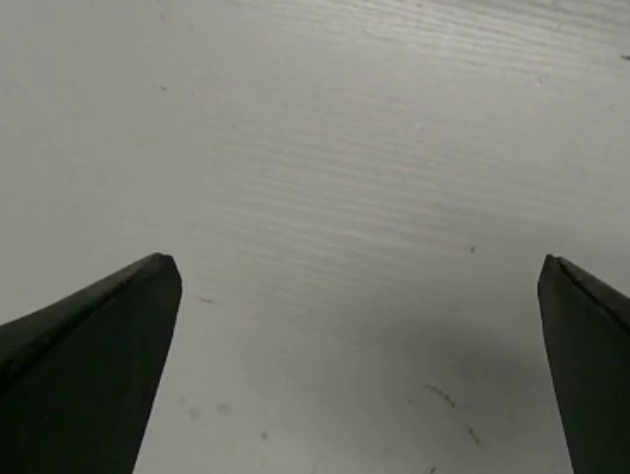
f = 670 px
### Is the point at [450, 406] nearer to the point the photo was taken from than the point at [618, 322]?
no

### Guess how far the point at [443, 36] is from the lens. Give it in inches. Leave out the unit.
10.4

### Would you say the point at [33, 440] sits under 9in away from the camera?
yes

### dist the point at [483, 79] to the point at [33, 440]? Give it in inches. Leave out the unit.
8.6

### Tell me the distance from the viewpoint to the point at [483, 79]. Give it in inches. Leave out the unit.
10.4

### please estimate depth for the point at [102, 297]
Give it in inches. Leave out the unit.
4.7

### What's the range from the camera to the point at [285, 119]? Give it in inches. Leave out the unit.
11.4

